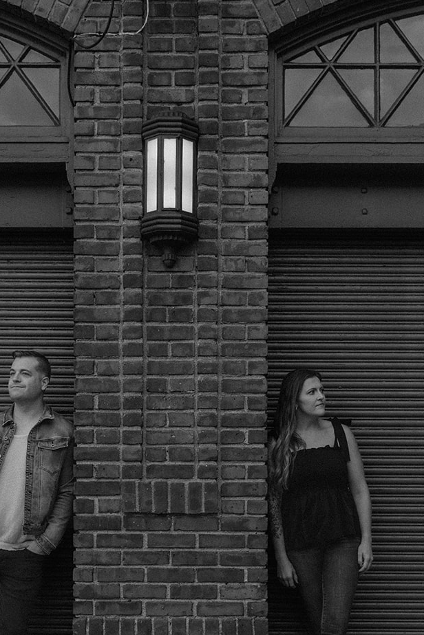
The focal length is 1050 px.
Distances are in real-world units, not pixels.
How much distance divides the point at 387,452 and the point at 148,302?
1.58m

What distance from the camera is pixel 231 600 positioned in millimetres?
5222

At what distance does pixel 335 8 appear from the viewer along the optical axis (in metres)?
5.52

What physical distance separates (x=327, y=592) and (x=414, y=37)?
2985 mm

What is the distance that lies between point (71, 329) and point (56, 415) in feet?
1.74

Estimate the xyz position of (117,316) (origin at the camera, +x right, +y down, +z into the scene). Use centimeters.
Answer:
(-48, -1, 529)

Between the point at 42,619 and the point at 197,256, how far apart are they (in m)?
2.11

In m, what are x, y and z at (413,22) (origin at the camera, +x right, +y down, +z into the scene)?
(1.10, -1.62, 5.74)

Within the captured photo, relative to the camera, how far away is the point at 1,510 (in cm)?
529

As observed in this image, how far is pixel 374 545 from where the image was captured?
5719 mm

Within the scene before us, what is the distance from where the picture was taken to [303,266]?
5.79 metres

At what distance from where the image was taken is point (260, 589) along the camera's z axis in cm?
524

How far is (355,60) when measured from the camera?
572cm

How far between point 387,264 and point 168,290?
1.31 metres

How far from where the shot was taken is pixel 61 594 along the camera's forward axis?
5.61 metres

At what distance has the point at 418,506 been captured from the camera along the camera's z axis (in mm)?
5745

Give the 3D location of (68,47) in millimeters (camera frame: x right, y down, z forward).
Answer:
(-769, -1448, 5557)

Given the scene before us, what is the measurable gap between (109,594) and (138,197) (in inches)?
78.3
